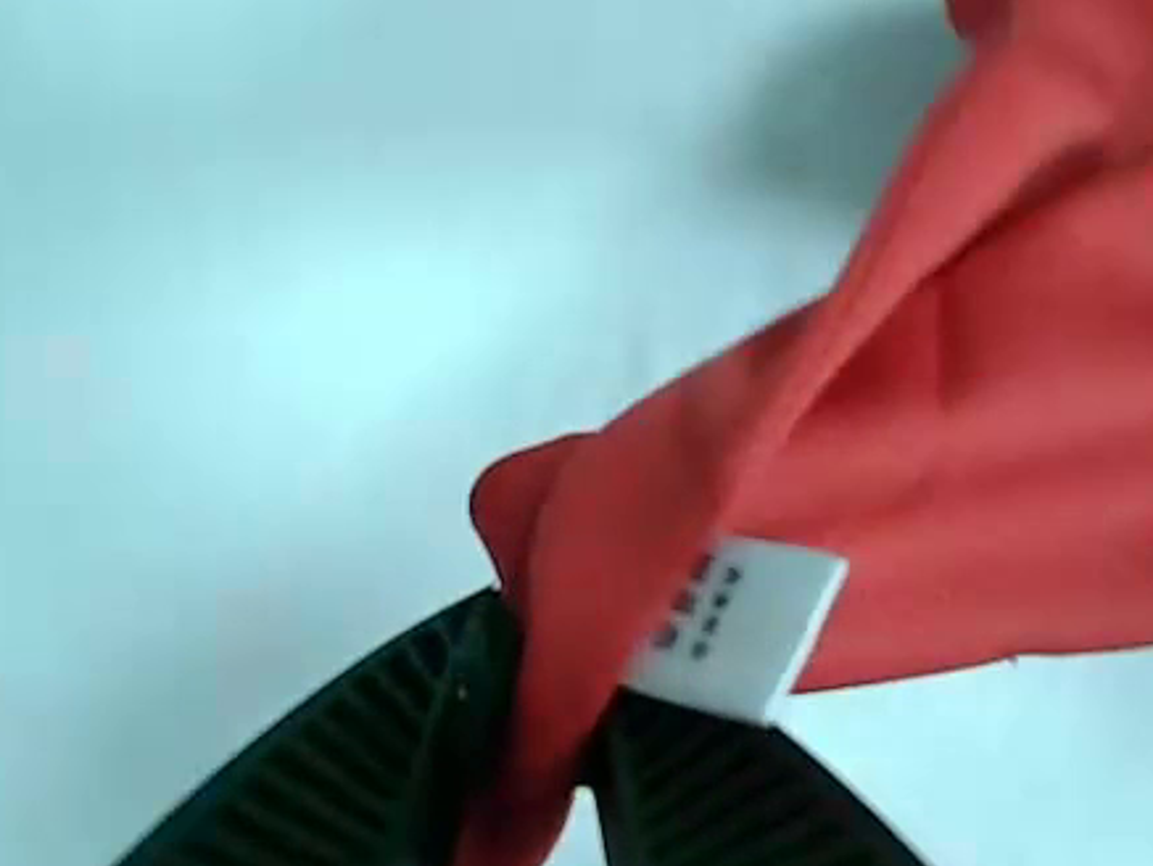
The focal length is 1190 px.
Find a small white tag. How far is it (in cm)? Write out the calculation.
Location: (734, 629)
Opposite edges: (686, 598), (807, 658)
Size in pixels = √((807 − 686)² + (658 − 598)²) = 135 px
True size ≈ 1.4 cm
Depth = focal length × true size ÷ size in pixels = 1190 × 1.4 ÷ 135 = 12.3 cm
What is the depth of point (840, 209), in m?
0.248
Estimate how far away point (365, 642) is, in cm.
27.9
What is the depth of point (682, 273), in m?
0.255
